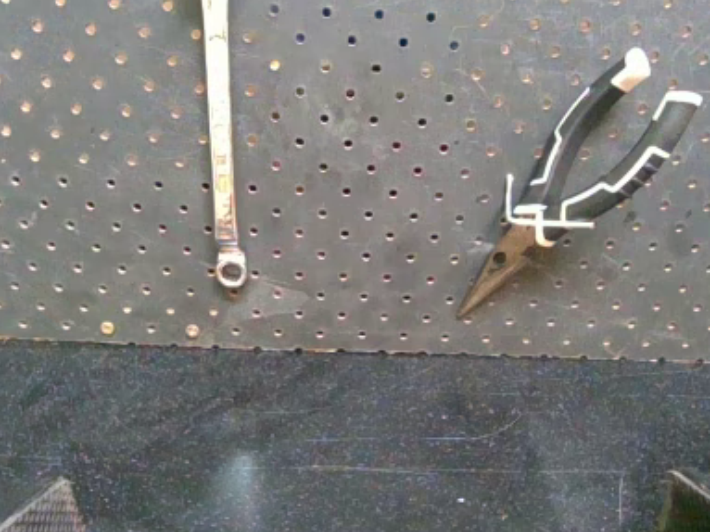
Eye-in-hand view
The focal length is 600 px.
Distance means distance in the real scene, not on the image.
> how far is it the spot at (636, 336) to the spot at (688, 228)
73mm
> For the spot at (636, 336) and the spot at (364, 32), which is farther from the camera?
the spot at (636, 336)
> How much is the distance from the spot at (56, 39) to the spot at (364, 32)?
155mm
> At what distance from the camera does the spot at (671, 234) appear?
349mm
> Depth estimate for the spot at (688, 228), please.
348mm
